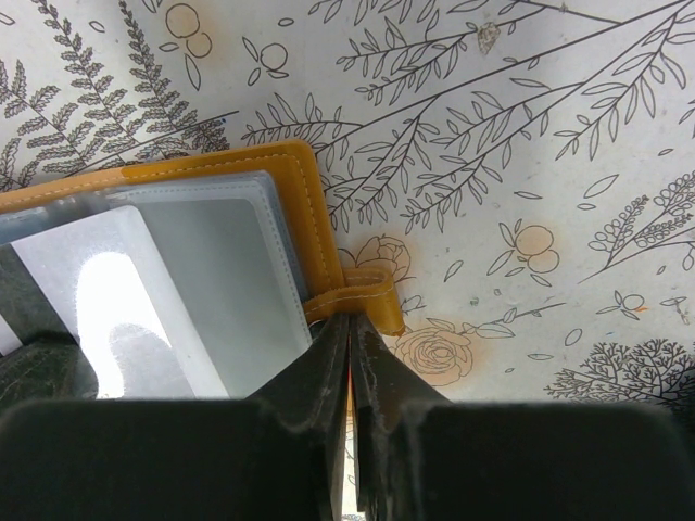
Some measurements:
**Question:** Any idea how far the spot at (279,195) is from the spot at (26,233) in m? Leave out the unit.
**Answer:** 0.077

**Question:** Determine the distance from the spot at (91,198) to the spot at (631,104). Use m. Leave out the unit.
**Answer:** 0.146

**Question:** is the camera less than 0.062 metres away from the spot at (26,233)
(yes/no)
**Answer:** no

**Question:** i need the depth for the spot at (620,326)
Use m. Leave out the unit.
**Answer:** 0.142

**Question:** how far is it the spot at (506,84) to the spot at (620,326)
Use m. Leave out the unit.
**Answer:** 0.083

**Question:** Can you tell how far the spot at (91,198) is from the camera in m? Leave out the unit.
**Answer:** 0.137

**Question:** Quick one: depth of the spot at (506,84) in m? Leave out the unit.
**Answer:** 0.113

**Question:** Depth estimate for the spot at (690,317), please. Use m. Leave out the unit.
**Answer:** 0.137

